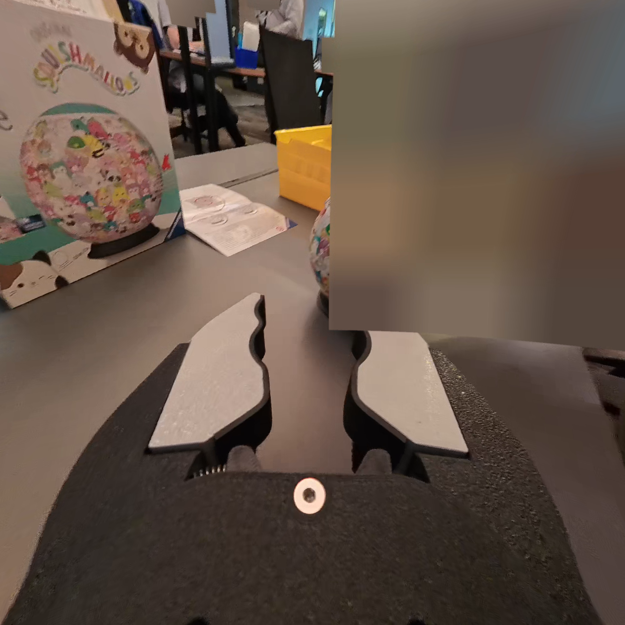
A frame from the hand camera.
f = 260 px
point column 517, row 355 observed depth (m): 0.281
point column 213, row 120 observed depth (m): 2.172
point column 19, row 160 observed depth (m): 0.193
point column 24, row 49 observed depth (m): 0.175
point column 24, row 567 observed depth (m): 0.122
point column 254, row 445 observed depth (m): 0.075
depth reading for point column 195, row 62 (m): 1.807
